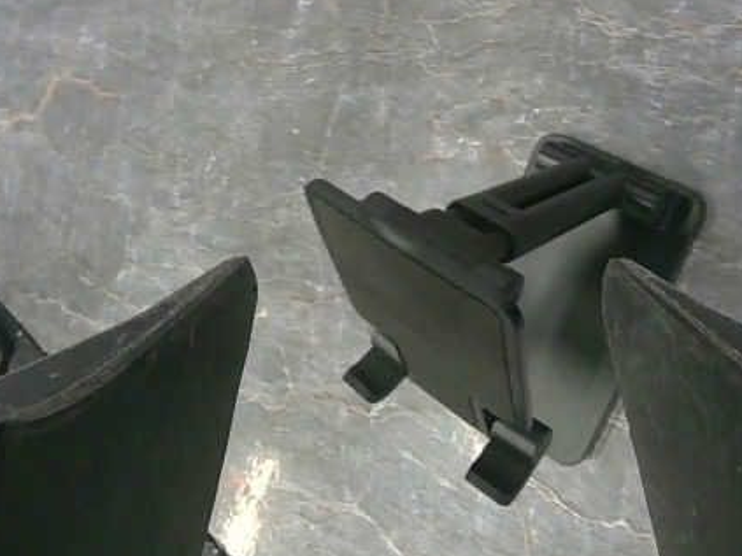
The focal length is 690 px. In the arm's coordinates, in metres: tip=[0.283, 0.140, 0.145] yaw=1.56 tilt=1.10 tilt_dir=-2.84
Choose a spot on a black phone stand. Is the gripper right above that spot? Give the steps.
Black phone stand: pixel (478, 293)
Going straight down, the gripper lands at: (443, 276)
Offset right in the picture ~ 0.009 m
Offset up in the picture ~ -0.004 m
Picture right, in the arm's axes = (cos(yaw), sin(yaw)) = (cos(1.56), sin(1.56)) = (0.011, 1.000)
Picture up, in the arm's axes = (-sin(yaw), cos(yaw)) = (-1.000, 0.011)
Move = offset right * picture right + offset up * picture up = 0.009 * (0.011, 1.000) + (-0.004) * (-1.000, 0.011) = (0.004, 0.009) m
New position = tip + move = (0.283, 0.140) + (0.004, 0.009) = (0.287, 0.149) m
Length of the move = sqrt(0.004**2 + 0.009**2) = 0.010 m
Lined up (within 0.02 m)? 0.010 < 0.02, so yes
